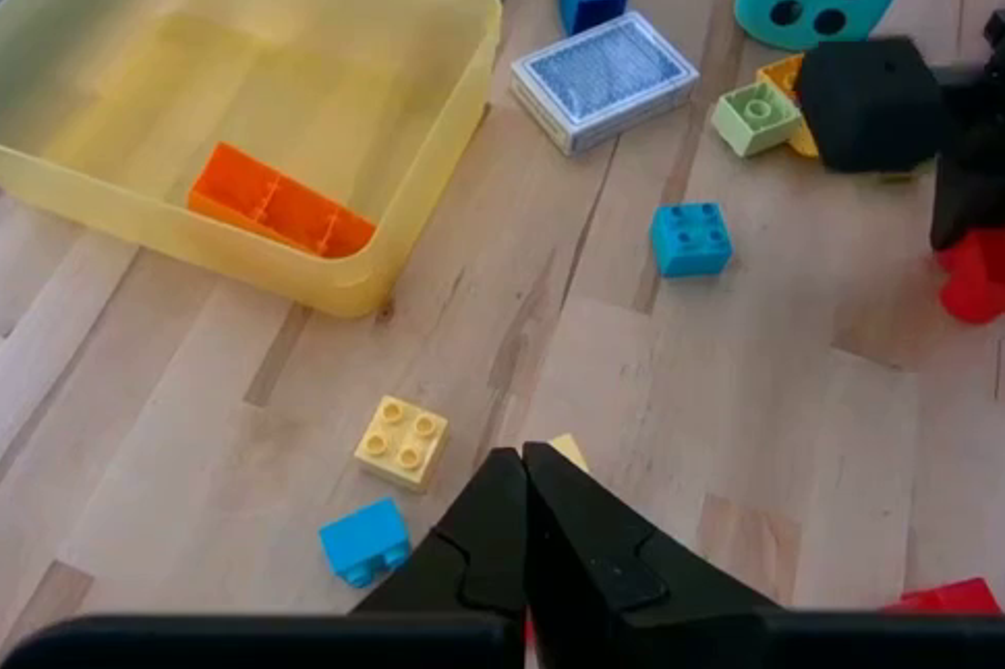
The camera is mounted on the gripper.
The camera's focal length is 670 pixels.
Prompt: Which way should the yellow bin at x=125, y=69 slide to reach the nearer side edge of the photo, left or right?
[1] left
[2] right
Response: [1] left

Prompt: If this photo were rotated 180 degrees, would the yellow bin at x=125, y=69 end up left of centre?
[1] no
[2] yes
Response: [1] no

